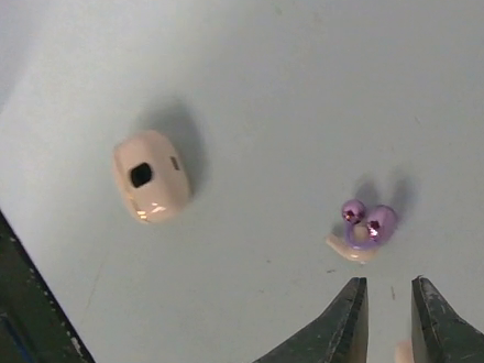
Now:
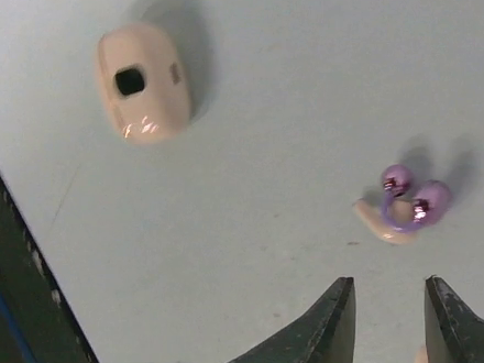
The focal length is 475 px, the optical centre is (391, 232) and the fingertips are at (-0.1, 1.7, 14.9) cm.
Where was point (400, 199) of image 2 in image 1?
[357, 225]
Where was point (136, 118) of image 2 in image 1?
[148, 202]
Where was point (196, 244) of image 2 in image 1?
[206, 299]
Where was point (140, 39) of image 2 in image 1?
[145, 141]
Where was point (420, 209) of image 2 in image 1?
[373, 229]
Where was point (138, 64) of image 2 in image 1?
[145, 161]
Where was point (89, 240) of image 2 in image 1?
[118, 316]
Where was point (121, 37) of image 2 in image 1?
[131, 143]
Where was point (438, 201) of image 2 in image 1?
[385, 221]
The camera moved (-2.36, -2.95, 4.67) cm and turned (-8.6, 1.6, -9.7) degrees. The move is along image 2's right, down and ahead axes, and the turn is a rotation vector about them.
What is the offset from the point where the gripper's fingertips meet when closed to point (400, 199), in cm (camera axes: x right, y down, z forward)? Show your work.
In image 1: (357, 225)
Lens distortion: small
Corrected for the turn = (357, 225) rotated by (8.6, -1.6, 9.7) degrees = (351, 146)
Disparity in y = 146 - 199 = -53 px
Pixels from centre = 146 - 232 = -86 px
Depth = (focal length * move down - pixels from centre * move ahead) / disparity = (475 * (-2.95) - (-86) * 4.67) / (-53) = (-1401.25 - (-401.62)) / (-53) = -999.63 / (-53) = 18.9 cm
Right of the camera = (x - centre x) * depth / focal length = (400 - 391) * 18.9 / 475 = 0.4 cm
Down from the camera = (y - centre y) * depth / focal length = (199 - 232) * 18.9 / 475 = -1.3 cm
Offset = (right, down, depth) - fingertips = (0.4, -1.3, 18.9) - (-0.1, 1.7, 14.9) = (0.5, -3.0, 4.0) cm
Is that point where the fingertips would close? no
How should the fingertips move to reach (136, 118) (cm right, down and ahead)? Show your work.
In image 1: (148, 202)
Lens distortion: small
Corrected for the turn = (148, 202) rotated by (8.6, -1.6, 9.7) degrees = (139, 85)
Disparity in y = 85 - 118 = -33 px
Pixels from centre = 85 - 232 = -147 px
Depth = (focal length * move down - pixels from centre * move ahead) / disparity = (475 * (-2.95) - (-147) * 4.67) / (-33) = (-1401.25 - (-686.49)) / (-33) = -714.76 / (-33) = 21.7 cm
Right of the camera = (x - centre x) * depth / focal length = (136 - 391) * 21.7 / 475 = -11.6 cm
Down from the camera = (y - centre y) * depth / focal length = (118 - 232) * 21.7 / 475 = -5.2 cm
Offset = (right, down, depth) - fingertips = (-11.6, -5.2, 21.7) - (-0.1, 1.7, 14.9) = (-11.5, -6.9, 6.8) cm
Is that point where the fingertips would close? no
